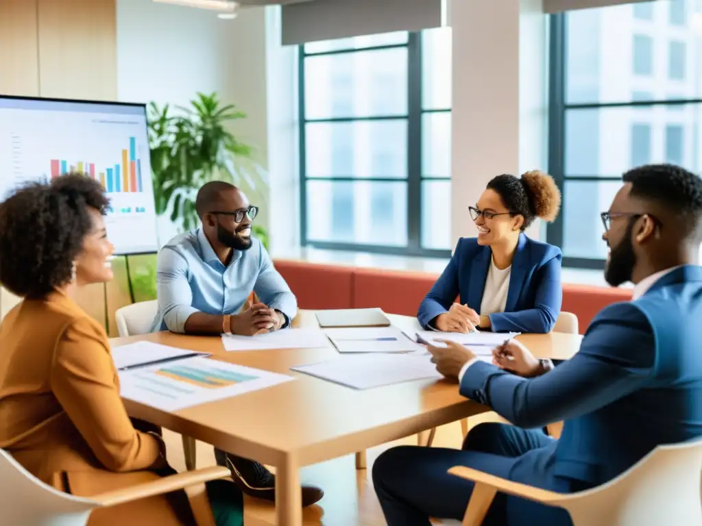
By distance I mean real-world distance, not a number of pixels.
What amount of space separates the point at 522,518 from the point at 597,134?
4.06 metres

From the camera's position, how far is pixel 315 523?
10.8ft

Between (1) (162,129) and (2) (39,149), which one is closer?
(2) (39,149)

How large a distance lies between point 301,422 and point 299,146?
541 cm

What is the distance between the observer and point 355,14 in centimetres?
623

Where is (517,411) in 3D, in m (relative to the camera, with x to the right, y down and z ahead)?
(0.37, 0.33, 1.89)

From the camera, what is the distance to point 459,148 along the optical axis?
534cm

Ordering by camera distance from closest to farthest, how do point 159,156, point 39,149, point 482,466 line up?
point 482,466 → point 39,149 → point 159,156

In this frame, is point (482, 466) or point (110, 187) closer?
point (482, 466)

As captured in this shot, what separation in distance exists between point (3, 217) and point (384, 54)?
4.99 metres

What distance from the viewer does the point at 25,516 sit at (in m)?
1.72

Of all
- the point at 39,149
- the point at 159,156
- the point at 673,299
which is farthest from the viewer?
the point at 159,156

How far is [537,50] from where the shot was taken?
17.4ft

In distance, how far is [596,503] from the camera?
1663 mm

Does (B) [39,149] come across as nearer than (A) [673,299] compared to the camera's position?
No

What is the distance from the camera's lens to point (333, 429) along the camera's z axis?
1850mm

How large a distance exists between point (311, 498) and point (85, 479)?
65.1 inches

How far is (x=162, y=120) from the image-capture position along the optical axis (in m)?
5.81

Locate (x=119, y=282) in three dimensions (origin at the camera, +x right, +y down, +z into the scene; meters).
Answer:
(-1.53, 0.13, 5.65)

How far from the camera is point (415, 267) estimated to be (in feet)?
19.1

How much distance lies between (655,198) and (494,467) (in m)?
0.75

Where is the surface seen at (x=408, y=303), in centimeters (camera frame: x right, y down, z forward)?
(34, 24, 516)

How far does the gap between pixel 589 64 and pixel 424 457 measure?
13.3ft
